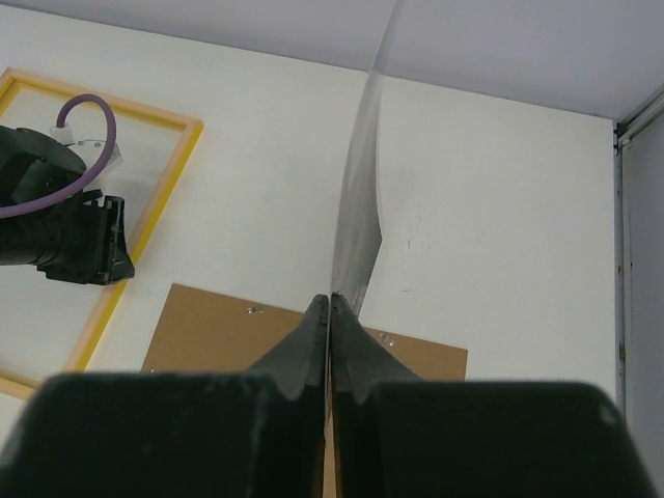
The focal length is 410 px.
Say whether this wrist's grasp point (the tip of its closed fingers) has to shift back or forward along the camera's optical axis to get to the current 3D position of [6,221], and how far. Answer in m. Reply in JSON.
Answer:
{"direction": "forward", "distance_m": 0.183}

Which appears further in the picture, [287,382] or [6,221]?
[6,221]

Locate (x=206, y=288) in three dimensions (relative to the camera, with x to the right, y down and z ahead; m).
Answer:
(-0.170, 0.046, 0.544)

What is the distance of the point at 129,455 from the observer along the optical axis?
0.030 metres

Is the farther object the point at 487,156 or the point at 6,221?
the point at 487,156

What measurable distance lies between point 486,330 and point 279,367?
50.5 centimetres

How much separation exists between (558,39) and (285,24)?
404 millimetres

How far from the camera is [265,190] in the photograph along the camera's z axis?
59.6 centimetres

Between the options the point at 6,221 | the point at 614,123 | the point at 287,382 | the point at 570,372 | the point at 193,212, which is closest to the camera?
the point at 287,382

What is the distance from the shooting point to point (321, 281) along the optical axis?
54.9 centimetres

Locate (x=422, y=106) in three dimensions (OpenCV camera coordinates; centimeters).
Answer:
(14.6, -24.1, 65.5)

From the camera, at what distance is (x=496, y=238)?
579 mm

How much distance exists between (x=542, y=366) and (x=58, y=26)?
3.100 ft

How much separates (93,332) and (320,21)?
21.69 inches

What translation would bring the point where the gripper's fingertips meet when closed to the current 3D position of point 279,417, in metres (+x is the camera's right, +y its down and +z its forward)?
(-0.004, -0.001, -0.107)

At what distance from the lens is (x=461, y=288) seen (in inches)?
21.73

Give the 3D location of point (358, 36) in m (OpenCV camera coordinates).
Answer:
(0.040, -0.341, 0.629)

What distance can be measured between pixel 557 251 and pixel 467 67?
31.9 cm

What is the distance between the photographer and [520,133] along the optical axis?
0.641 meters

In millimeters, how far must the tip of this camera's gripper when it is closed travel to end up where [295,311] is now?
392

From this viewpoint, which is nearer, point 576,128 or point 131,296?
point 131,296

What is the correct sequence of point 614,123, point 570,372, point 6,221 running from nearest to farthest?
point 6,221
point 570,372
point 614,123

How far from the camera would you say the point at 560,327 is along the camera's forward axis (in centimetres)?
53.5

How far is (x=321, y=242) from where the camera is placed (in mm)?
569

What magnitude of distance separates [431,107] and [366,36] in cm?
14.9

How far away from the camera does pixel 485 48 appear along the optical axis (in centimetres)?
60.1

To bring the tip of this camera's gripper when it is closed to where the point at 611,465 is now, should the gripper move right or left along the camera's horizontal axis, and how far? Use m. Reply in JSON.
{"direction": "right", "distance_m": 0.022}
